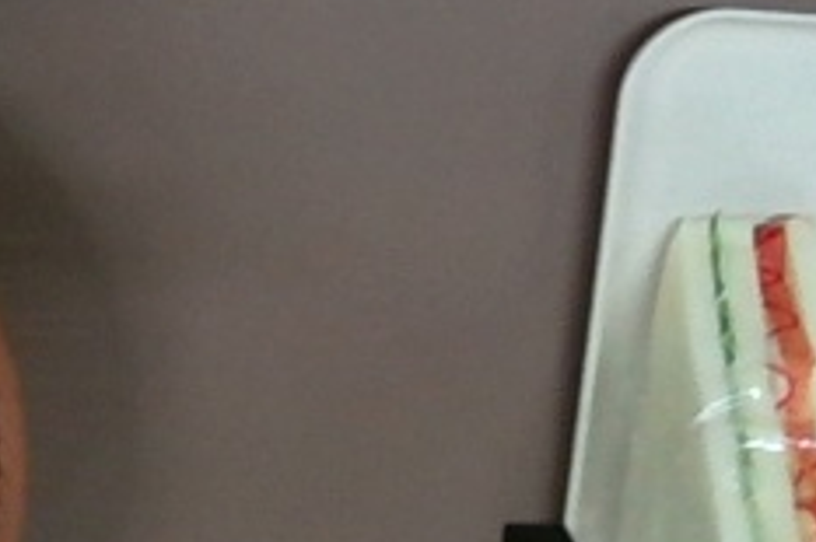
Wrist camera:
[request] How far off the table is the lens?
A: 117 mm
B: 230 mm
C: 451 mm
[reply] C: 451 mm
